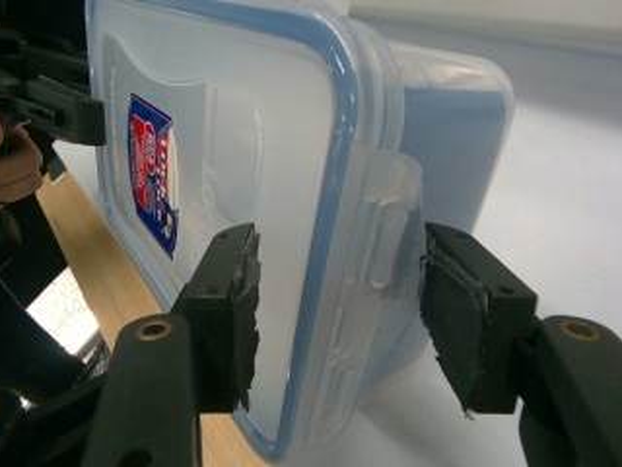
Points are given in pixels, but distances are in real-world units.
**Question:** What distance is there between the point at (x=516, y=37) and the point at (x=397, y=24)?
**Answer:** 88 mm.

**Question:** how far away is the point at (x=113, y=94) from the camera in this shot
**Answer:** 211 mm.

**Question:** distance from the point at (x=525, y=376) to the point at (x=403, y=234)?
**Answer:** 37 mm.

**Question:** depth of the point at (x=403, y=234)
**Answer:** 95 mm.

**Question:** Range to the point at (x=525, y=376)?
**Answer:** 71 mm.

**Question:** Distance of the point at (x=543, y=22) relative to the point at (x=113, y=94)?
**Answer:** 226 mm.

**Question:** Is the point at (x=397, y=24) set back farther from the camera than the point at (x=34, y=80)? True or false?
**Answer:** True.

